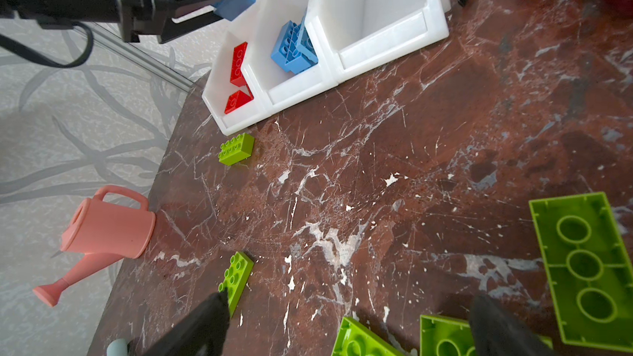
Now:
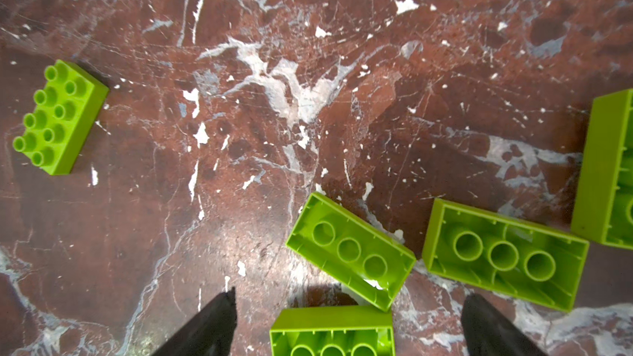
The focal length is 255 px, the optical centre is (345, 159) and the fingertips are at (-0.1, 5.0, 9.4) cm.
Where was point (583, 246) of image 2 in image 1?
[547, 347]
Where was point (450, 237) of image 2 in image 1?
[433, 346]
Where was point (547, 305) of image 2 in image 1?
out of view
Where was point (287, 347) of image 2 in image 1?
out of view
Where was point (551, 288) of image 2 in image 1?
out of view
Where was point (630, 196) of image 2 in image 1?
[574, 289]
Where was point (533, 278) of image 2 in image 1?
out of view
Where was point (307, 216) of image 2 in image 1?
[342, 337]
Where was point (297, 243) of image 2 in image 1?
out of view
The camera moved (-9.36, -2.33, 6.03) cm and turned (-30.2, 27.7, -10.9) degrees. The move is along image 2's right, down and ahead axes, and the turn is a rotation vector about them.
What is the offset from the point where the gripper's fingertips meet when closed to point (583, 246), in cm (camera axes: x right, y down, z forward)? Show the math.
Match in image 1: (547, 347)
Lens distortion: small
With the camera's turn undone = (547, 347) rotated by (30.2, -27.7, 10.9) degrees = (359, 184)
Disparity in x = 359 − 583 = -224 px
Pixels from centre = 359 − 345 = 14 px
Depth = (focal length × move right − pixels from centre × move ahead) / disparity = (255 × (-9.36) − 14 × 6.03) / (-224) = (-2386.8 − 84.42) / (-224) = -2471.22 / (-224) = 11.0 cm
Right of the camera ≈ 10.3 cm
Down from the camera ≈ 3.5 cm
Offset = (right, down, depth) − fingertips = (10.3, 3.5, 11.0) − (-0.1, 5.0, 9.4) = (10.4, -1.5, 1.6) cm
Between the fingers? no
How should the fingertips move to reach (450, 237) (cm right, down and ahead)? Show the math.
Match in image 1: (433, 346)
Lens distortion: small
With the camera's turn undone = (433, 346) rotated by (30.2, -27.7, 10.9) degrees = (282, 183)
Disparity in x = 282 − 450 = -168 px
Pixels from centre = 282 − 345 = -63 px
Depth = (focal length × move right − pixels from centre × move ahead) / disparity = (255 × (-9.36) − (-63) × 6.03) / (-168) = (-2386.8 − (-379.89)) / (-168) = -2006.91 / (-168) = 11.9 cm
Right of the camera ≈ 5.0 cm
Down from the camera ≈ 3.4 cm
Offset = (right, down, depth) − fingertips = (5.0, 3.4, 11.9) − (-0.1, 5.0, 9.4) = (5.1, -1.6, 2.5) cm
Between the fingers? no
